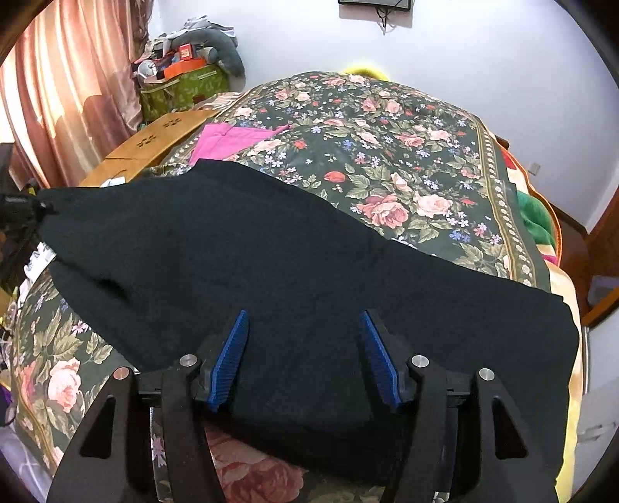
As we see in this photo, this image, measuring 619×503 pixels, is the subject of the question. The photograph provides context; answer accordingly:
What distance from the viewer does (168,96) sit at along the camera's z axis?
113.2 cm

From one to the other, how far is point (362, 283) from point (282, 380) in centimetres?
8.9

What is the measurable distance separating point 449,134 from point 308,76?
0.50 meters

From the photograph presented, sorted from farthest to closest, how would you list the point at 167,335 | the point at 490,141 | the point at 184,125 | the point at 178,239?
1. the point at 184,125
2. the point at 490,141
3. the point at 178,239
4. the point at 167,335

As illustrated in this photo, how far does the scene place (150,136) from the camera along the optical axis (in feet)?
2.07

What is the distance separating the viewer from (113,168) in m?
0.53

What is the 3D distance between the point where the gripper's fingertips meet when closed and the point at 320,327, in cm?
1.4

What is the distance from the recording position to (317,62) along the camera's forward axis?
3.680ft

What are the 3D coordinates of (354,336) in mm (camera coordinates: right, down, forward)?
(31, 47, 135)

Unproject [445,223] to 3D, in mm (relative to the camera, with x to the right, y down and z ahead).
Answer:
(170, -40, 249)

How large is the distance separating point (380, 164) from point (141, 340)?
0.34 m

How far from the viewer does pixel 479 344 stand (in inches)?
4.94

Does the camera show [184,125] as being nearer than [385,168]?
No

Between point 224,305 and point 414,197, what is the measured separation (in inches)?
10.94

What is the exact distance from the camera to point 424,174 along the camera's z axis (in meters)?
0.34

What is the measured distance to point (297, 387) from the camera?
0.11m

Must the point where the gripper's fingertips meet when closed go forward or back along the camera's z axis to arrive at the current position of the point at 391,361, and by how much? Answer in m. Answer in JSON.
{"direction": "back", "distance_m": 0.054}

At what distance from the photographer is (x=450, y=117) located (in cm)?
42.8

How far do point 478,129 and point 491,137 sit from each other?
3.7 centimetres

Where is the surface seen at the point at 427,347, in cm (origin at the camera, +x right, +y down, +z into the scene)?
(7.9, 5.8, 13.1)

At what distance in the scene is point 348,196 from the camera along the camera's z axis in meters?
0.28

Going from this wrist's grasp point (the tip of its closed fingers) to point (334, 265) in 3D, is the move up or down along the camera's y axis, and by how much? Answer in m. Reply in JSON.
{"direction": "up", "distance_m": 0.031}

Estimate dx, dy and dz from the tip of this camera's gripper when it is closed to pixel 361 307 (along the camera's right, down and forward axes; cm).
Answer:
(3.7, -0.4, 2.2)

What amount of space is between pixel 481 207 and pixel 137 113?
2.02 metres

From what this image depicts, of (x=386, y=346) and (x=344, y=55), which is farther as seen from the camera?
(x=344, y=55)

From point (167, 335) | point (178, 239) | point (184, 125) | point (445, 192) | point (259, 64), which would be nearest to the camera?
point (167, 335)
